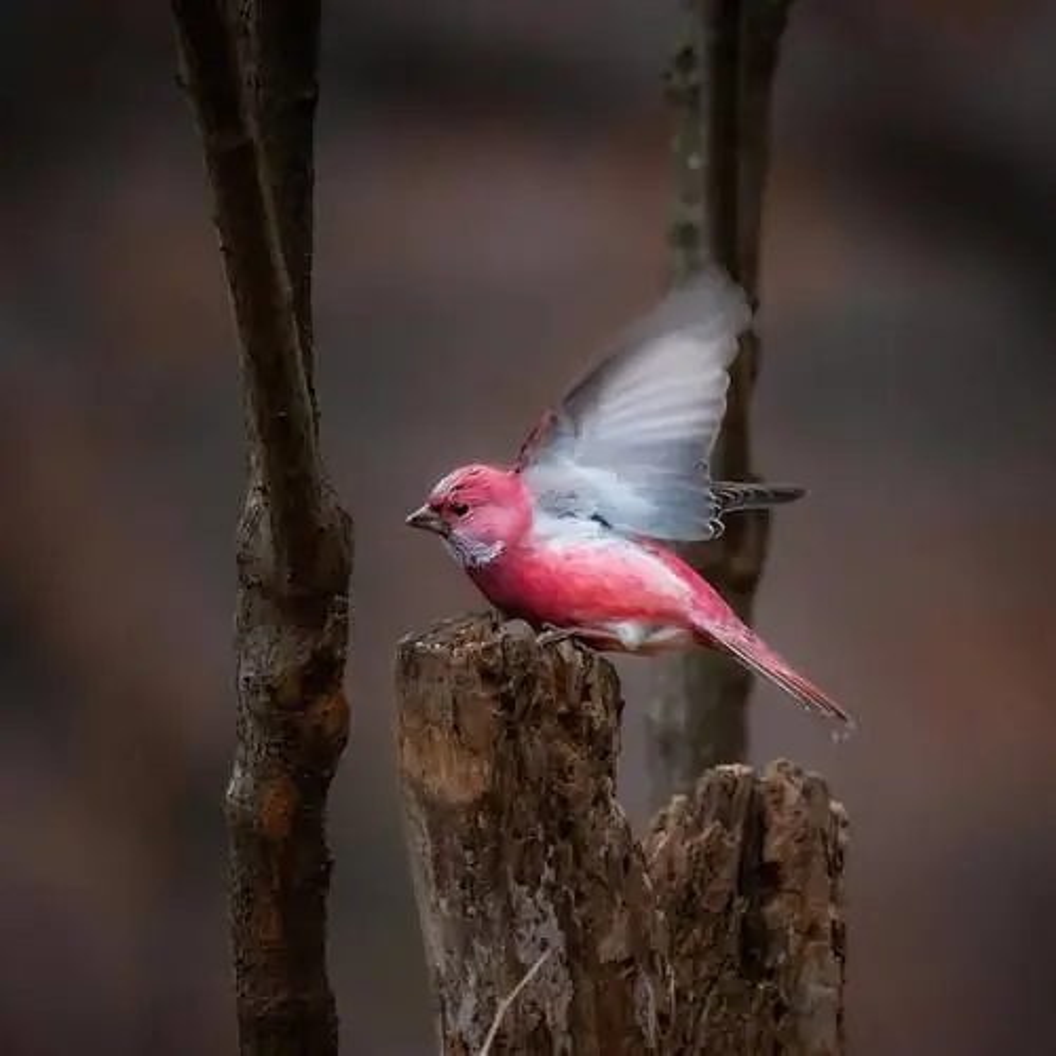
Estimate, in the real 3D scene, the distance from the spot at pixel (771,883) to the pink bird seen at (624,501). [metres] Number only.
0.153

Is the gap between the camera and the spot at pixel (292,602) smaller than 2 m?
Yep

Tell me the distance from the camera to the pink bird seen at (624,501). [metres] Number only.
0.918

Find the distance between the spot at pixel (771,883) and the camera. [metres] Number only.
0.986

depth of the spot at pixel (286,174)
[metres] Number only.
0.909

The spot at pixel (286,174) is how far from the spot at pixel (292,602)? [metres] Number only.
0.134

